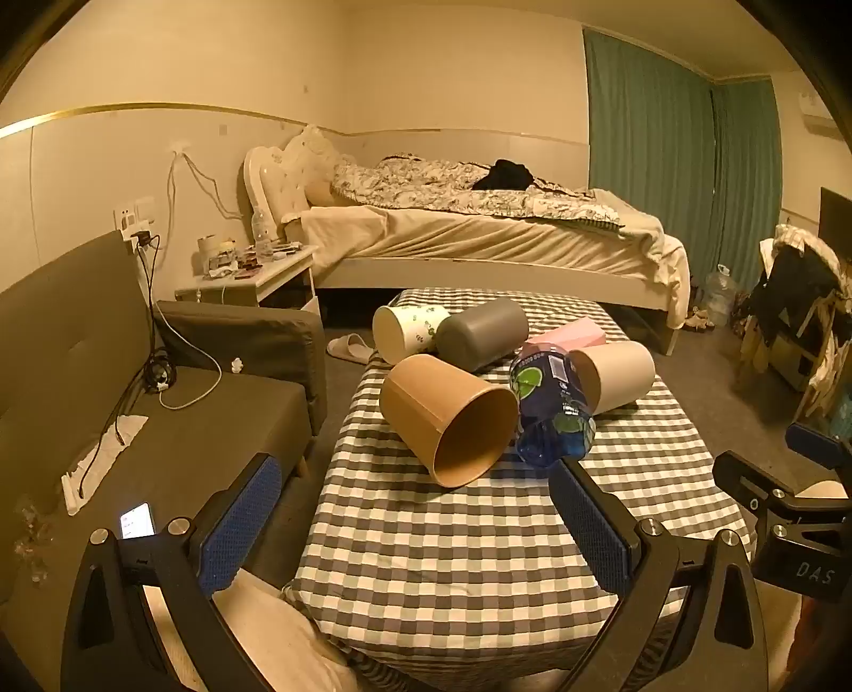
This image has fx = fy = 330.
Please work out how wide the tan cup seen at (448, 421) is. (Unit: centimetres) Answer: 7.5 cm
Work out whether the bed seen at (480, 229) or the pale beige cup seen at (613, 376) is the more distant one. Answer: the bed
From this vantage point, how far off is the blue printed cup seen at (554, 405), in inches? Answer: 9.2 in
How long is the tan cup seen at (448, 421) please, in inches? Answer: 4.5 in
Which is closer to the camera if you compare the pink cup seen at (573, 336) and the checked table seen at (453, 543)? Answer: the checked table
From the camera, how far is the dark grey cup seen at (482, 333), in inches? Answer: 13.8 in
